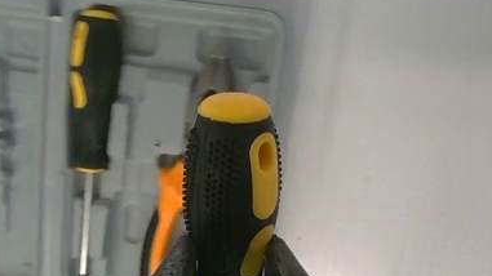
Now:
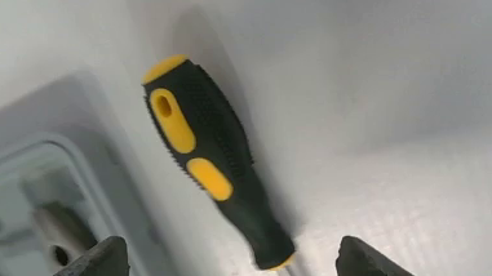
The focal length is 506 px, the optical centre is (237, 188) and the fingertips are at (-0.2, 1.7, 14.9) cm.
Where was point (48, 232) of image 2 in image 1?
[215, 80]
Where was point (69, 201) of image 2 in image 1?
[234, 65]
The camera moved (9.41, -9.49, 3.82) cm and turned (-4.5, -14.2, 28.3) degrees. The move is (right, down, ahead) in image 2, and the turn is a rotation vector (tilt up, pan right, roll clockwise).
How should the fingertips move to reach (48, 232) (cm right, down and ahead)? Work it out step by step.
In image 1: (215, 80)
Lens distortion: small
With the camera's turn undone = (215, 80) rotated by (4.5, 14.2, -28.3) degrees = (277, 31)
Disparity in x = 277 - 48 = 229 px
Pixels from centre = 277 - 237 = 40 px
Depth = (focal length * move right - pixels from centre * move ahead) / disparity = (506 * 9.41 - 40 * 3.82) / 229 = (4761.46 - 152.8) / 229 = 4608.66 / 229 = 20.1 cm
Right of the camera = (x - centre x) * depth / focal length = (48 - 237) * 20.1 / 506 = -7.5 cm
Down from the camera = (y - centre y) * depth / focal length = (232 - 188) * 20.1 / 506 = 1.7 cm
From the fingertips = (right, down, depth) - fingertips = (-7.5, 1.7, 20.1) - (-0.2, 1.7, 14.9) = (-7.3, 0.0, 5.2) cm
Between the fingers? no
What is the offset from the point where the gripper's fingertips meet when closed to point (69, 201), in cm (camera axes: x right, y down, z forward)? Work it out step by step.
In image 1: (234, 65)
Lens distortion: small
With the camera's turn undone = (234, 65) rotated by (4.5, 14.2, -28.3) degrees = (287, 7)
Disparity in x = 287 - 69 = 218 px
Pixels from centre = 287 - 237 = 50 px
Depth = (focal length * move right - pixels from centre * move ahead) / disparity = (506 * 9.41 - 50 * 3.82) / 218 = (4761.46 - 191) / 218 = 4570.46 / 218 = 21.0 cm
Right of the camera = (x - centre x) * depth / focal length = (69 - 237) * 21.0 / 506 = -7.0 cm
Down from the camera = (y - centre y) * depth / focal length = (201 - 188) * 21.0 / 506 = 0.5 cm
From the fingertips = (right, down, depth) - fingertips = (-7.0, 0.5, 21.0) - (-0.2, 1.7, 14.9) = (-6.8, -1.2, 6.1) cm
Between the fingers? no
